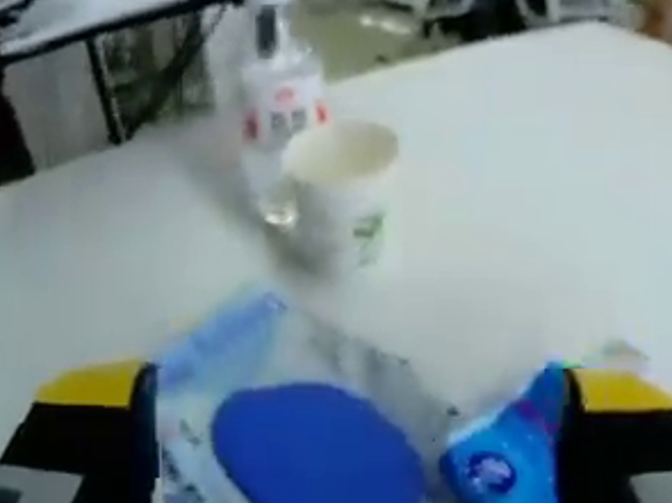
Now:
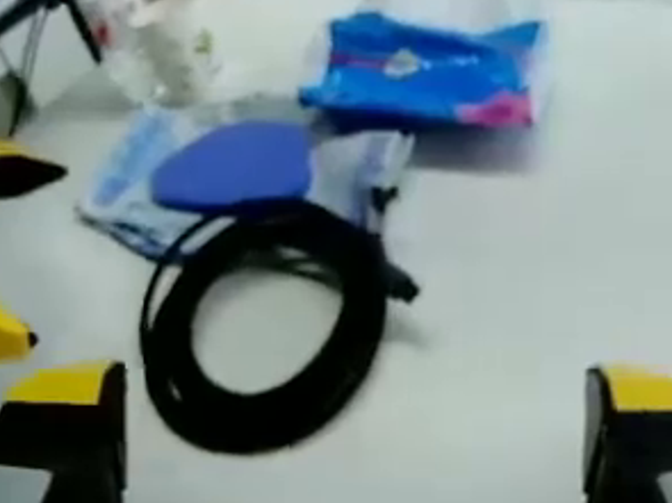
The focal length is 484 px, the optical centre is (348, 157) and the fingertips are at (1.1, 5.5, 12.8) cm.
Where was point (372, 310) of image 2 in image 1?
out of view
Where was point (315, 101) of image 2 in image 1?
[450, 471]
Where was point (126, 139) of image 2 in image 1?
[219, 313]
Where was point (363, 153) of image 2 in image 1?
out of view
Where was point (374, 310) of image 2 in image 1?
out of view
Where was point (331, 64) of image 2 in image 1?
[490, 418]
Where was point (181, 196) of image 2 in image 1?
[247, 474]
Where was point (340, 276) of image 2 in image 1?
out of view
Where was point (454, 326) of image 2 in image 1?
out of view
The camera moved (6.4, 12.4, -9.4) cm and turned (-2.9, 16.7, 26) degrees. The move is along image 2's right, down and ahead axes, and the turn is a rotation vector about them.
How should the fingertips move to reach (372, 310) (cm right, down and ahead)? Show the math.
In image 1: out of view, so can't triangulate
Estimated depth ≈ 17.0 cm
Right of the camera ≈ 0.9 cm
Down from the camera ≈ 5.6 cm
From the fingertips = (right, down, depth) − fingertips = (0.9, 5.6, 17.0) − (1.1, 5.5, 12.8) = (-0.2, 0.1, 4.2) cm
Between the fingers? no
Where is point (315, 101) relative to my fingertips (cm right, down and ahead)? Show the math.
In image 1: (450, 471)
Lens distortion: too large to triangulate
Estimated depth ≈ 26.8 cm
Right of the camera = (x − centre x) × depth ÷ focal length = (315 − 348) × 26.8 ÷ 484 = -1.8 cm
Down from the camera = (y − centre y) × depth ÷ focal length = (101 − 157) × 26.8 ÷ 484 = -3.1 cm
From the fingertips = (right, down, depth) − fingertips = (-1.8, -3.1, 26.8) − (1.1, 5.5, 12.8) = (-2.9, -8.6, 14.0) cm
Between the fingers? no
